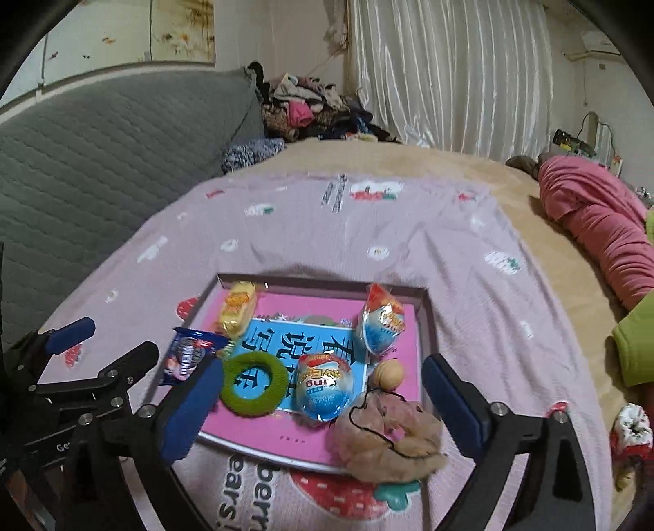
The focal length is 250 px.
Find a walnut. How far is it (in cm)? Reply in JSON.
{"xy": [388, 373], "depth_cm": 22.8}
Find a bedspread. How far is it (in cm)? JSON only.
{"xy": [368, 228], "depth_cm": 46.4}
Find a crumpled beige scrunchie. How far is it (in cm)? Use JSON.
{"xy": [388, 438], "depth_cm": 16.0}
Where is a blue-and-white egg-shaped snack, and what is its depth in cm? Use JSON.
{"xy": [323, 385], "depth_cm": 20.6}
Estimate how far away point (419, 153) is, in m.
1.050
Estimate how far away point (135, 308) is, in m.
0.344
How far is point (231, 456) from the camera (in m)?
0.195
